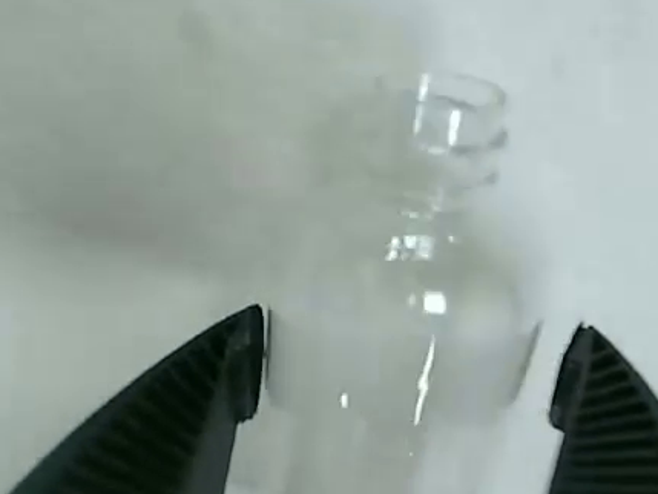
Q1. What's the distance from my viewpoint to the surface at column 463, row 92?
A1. ~13.8 cm

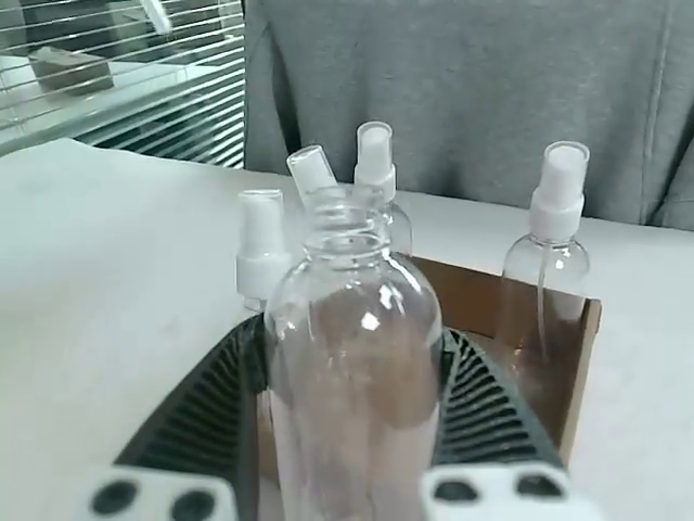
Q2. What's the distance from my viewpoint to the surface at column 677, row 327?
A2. ~34.6 cm

